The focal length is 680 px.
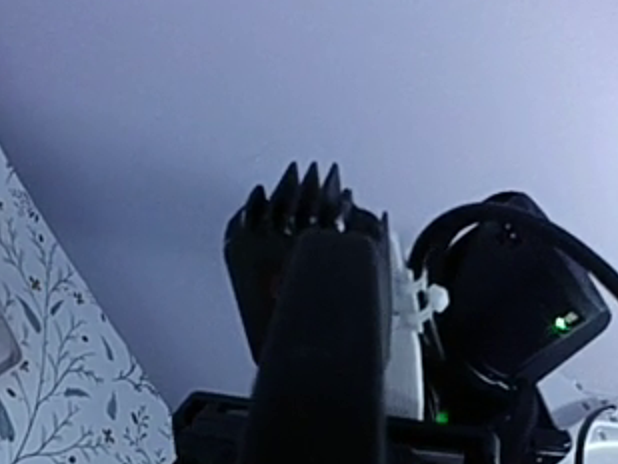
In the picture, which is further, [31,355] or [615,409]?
[31,355]

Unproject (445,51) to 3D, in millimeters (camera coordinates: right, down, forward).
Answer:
(122, -165, 598)

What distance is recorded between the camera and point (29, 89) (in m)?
0.61

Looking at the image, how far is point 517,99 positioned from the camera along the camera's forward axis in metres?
0.61

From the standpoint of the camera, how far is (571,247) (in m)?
0.24

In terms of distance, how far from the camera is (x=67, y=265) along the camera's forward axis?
60.2 cm

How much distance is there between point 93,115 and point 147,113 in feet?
0.17

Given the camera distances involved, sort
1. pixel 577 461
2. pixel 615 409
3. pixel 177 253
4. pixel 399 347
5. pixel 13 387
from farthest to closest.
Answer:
pixel 177 253
pixel 13 387
pixel 615 409
pixel 577 461
pixel 399 347

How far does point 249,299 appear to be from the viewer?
0.519 ft

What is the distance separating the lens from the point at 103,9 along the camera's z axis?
0.59m

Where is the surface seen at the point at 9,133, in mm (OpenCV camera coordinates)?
(-293, -103, 624)

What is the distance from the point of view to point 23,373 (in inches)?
18.29

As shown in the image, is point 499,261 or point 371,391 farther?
point 499,261

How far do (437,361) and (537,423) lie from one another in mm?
101

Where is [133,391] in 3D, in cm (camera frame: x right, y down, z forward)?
(-16.4, 14.5, 60.5)

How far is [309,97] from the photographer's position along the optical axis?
61.4 cm

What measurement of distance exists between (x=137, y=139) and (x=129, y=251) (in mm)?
112

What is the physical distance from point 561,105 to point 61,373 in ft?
1.64

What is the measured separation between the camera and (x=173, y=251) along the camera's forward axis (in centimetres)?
65.8

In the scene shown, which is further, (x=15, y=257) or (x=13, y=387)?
(x=15, y=257)

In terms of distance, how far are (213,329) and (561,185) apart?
373mm

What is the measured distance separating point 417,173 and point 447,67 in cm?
10.3

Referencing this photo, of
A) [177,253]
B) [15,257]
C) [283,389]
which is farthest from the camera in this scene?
[177,253]
